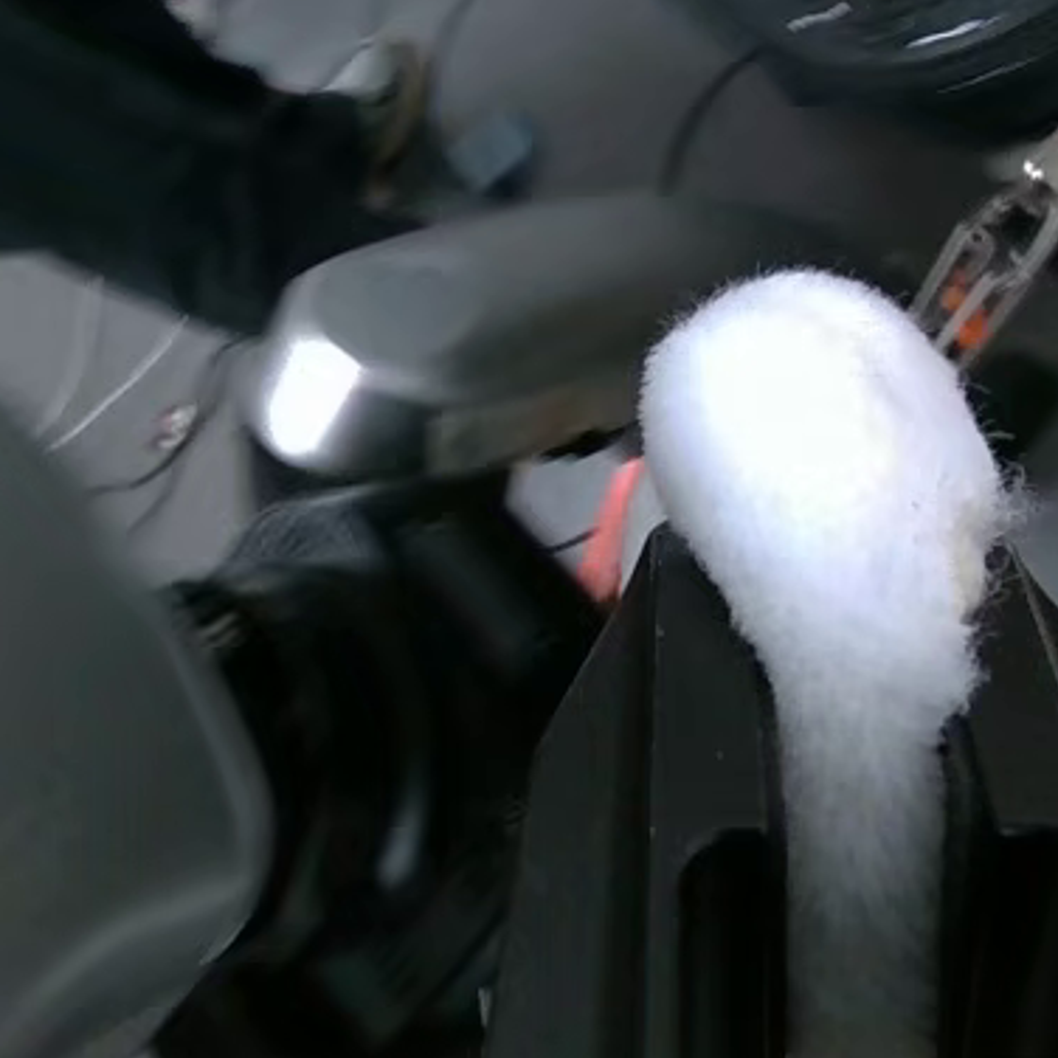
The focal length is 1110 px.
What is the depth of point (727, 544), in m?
0.073
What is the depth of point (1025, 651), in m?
0.070
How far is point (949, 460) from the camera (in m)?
0.074
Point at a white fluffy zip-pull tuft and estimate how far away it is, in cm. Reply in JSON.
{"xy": [820, 462], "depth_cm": 7.1}
